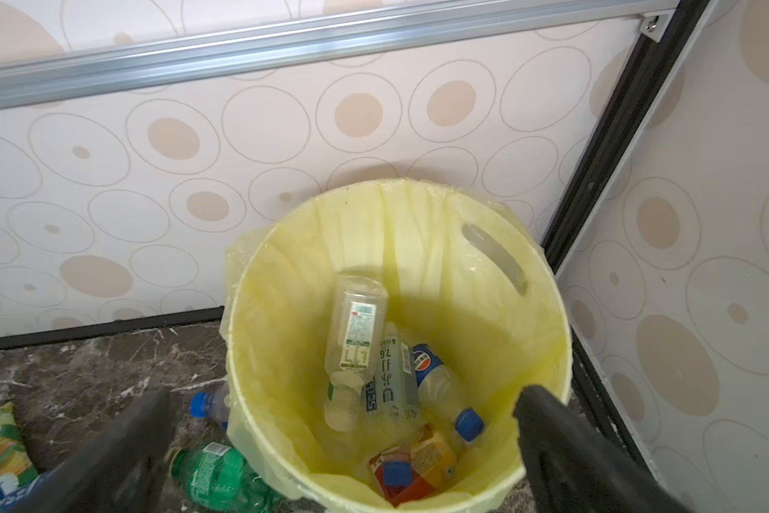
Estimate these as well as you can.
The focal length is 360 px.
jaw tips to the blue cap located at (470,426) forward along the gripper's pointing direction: 0.196 m
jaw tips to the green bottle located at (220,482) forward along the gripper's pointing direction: 0.173 m
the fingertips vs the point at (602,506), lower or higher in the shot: higher
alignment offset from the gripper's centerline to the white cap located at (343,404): right by 0.001 m; down by 0.302 m
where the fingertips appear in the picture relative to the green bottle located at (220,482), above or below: above
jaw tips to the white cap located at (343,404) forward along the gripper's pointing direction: 0.215 m
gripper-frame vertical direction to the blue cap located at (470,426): down
